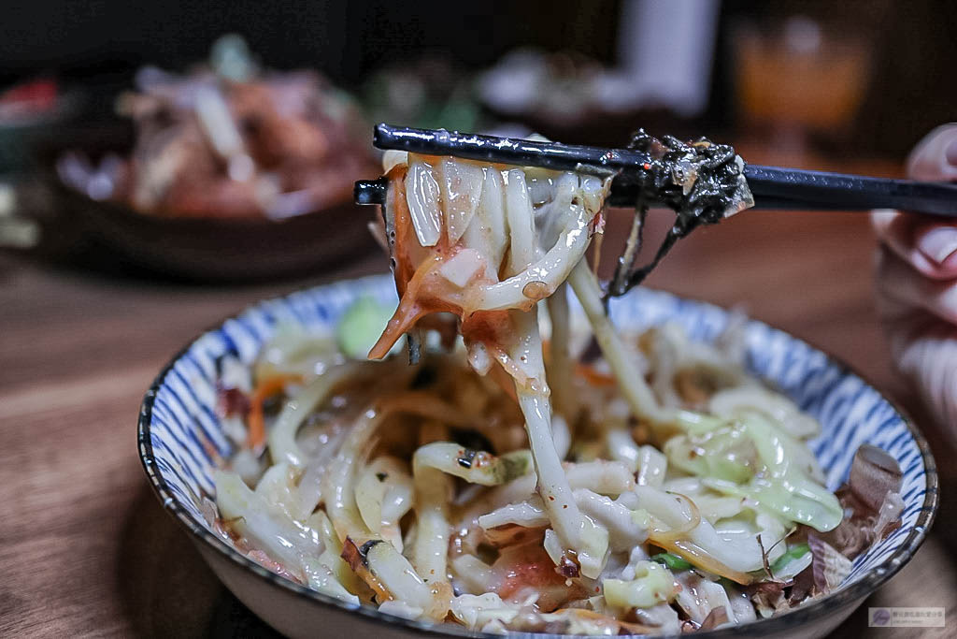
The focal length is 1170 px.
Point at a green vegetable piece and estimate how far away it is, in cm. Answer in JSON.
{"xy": [362, 326], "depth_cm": 33.2}
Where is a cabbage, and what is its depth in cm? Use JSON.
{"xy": [714, 453], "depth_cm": 28.7}
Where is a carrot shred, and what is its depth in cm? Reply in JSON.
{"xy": [256, 406], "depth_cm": 30.8}
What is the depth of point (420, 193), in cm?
25.2
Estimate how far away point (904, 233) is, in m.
0.306
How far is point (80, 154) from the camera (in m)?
0.449
